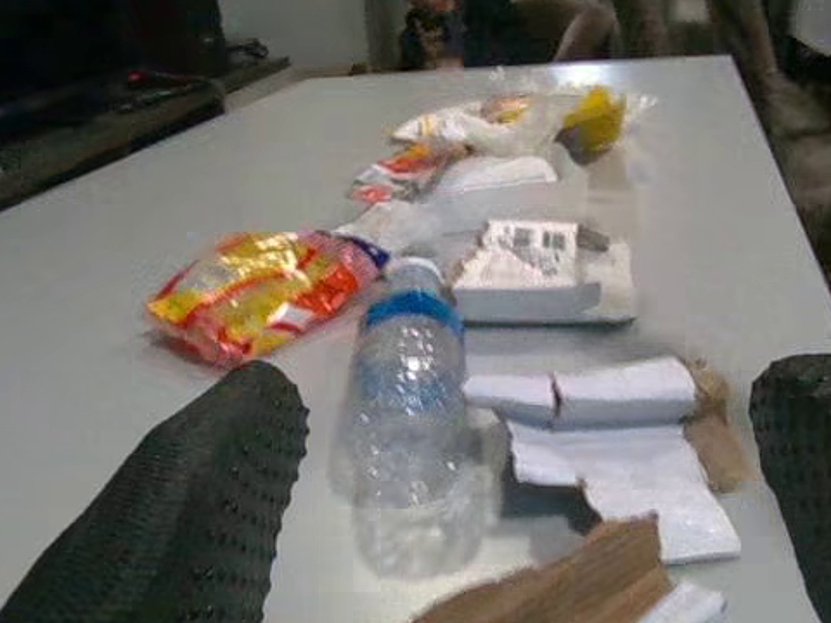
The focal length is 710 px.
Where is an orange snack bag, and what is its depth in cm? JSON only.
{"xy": [258, 289], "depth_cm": 38.5}
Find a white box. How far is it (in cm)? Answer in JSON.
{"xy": [537, 265], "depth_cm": 37.4}
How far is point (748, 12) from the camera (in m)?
1.149
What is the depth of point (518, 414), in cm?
24.9
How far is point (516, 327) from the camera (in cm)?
36.1
